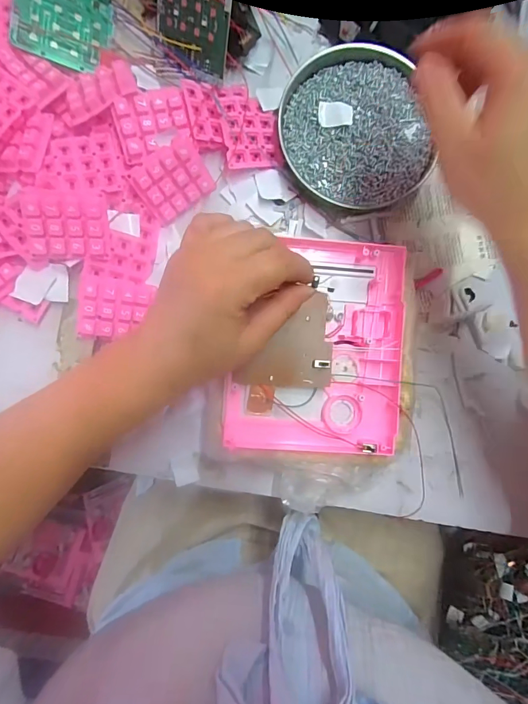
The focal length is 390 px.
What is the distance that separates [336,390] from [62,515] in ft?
2.921

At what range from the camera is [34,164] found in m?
0.294

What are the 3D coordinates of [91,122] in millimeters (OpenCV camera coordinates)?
(-142, -190, 324)

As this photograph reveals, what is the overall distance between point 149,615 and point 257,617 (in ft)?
0.235

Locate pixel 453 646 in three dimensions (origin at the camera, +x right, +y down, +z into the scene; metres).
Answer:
(0.278, 0.432, 0.576)

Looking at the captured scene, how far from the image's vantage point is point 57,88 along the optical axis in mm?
311

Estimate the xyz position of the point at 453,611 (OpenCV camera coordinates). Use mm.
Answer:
(285, 392, 592)

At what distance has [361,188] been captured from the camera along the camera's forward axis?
1.114 ft

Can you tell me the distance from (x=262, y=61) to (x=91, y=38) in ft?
0.471

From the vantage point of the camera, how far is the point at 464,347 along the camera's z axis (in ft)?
1.149

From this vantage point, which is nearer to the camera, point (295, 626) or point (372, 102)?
point (295, 626)

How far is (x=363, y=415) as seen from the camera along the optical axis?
0.311m

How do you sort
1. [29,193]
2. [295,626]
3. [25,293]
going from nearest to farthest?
1. [295,626]
2. [29,193]
3. [25,293]

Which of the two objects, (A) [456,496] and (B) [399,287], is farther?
(A) [456,496]

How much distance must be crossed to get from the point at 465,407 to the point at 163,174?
1.062 ft

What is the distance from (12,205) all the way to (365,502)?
368 mm

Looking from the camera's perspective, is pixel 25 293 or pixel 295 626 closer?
pixel 295 626

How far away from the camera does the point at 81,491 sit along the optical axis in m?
0.944

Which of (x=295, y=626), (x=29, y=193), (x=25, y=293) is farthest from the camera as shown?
(x=25, y=293)

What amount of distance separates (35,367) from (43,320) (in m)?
0.039

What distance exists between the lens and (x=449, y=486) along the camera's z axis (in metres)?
0.341

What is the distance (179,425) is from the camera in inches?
13.16

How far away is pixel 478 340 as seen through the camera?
1.150 feet
